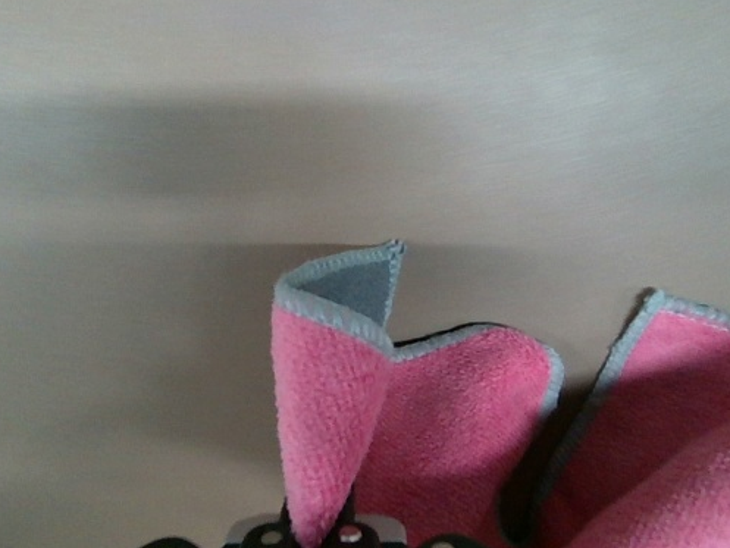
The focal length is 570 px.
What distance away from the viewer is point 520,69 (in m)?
0.179

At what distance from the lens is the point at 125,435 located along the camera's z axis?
216mm

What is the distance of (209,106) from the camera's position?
18.5 cm

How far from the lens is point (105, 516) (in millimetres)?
226

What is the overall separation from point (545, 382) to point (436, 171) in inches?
3.27

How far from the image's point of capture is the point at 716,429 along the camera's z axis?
0.175 metres

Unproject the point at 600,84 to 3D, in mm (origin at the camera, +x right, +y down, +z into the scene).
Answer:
(74, -60, 179)

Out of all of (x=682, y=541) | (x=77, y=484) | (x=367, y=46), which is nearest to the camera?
(x=682, y=541)

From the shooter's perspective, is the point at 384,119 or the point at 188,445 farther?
the point at 188,445

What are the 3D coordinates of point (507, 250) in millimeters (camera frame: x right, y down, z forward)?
(48, -8, 193)

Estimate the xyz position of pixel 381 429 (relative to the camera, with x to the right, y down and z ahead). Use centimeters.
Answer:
(0.5, 5.2, 18.8)

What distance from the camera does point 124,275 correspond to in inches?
7.88

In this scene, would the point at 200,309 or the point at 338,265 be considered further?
the point at 200,309

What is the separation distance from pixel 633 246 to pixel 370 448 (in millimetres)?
111

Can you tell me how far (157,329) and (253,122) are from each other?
0.082 m

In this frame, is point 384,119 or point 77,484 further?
point 77,484

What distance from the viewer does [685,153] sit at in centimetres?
18.4

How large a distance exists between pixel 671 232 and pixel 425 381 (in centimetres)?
9.7

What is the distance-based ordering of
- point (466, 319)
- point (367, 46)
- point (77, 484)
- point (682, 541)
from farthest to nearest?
1. point (77, 484)
2. point (466, 319)
3. point (367, 46)
4. point (682, 541)

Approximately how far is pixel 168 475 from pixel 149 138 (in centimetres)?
12.8

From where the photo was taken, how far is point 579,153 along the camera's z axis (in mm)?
185

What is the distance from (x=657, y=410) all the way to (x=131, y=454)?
0.195 m

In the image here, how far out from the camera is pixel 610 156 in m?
0.185
